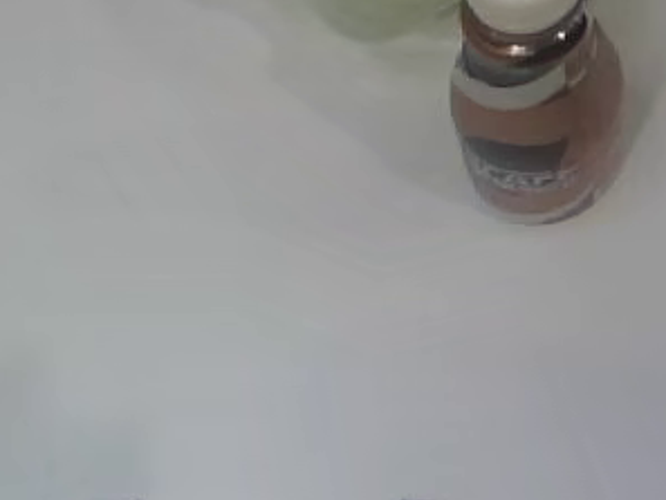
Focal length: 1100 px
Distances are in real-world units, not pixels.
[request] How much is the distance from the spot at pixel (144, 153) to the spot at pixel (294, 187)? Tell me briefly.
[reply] About 7.4cm, straight-line.
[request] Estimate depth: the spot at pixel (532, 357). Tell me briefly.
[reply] Approximately 43.3cm.
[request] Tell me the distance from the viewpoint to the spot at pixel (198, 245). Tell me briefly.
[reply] It's 47.8cm away.
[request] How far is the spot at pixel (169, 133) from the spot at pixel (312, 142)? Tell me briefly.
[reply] Roughly 6.8cm in a straight line.
